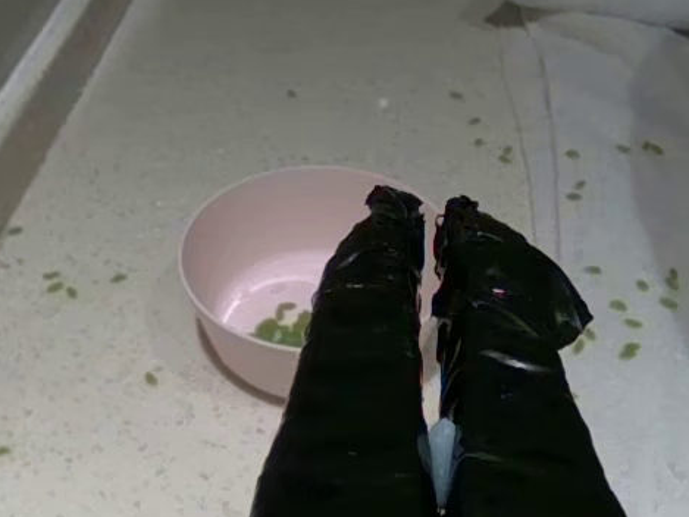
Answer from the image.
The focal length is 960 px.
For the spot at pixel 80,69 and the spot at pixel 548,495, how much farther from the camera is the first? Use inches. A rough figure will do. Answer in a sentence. With the spot at pixel 548,495 set to zero depth, the spot at pixel 80,69 sits at 19 inches.
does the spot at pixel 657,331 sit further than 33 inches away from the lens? Nope.
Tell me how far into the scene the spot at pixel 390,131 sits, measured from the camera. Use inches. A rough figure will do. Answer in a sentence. From where the picture was taken, the spot at pixel 390,131 is about 22 inches away.
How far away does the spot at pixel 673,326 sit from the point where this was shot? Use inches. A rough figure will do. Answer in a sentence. The camera is separated from the spot at pixel 673,326 by 17 inches.
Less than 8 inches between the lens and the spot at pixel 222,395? Nope.
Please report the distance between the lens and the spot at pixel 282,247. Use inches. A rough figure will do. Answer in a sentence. The photo places the spot at pixel 282,247 at a depth of 18 inches.
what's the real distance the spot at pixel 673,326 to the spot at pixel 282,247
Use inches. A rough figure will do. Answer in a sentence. The distance separating the spot at pixel 673,326 and the spot at pixel 282,247 is roughly 7 inches.
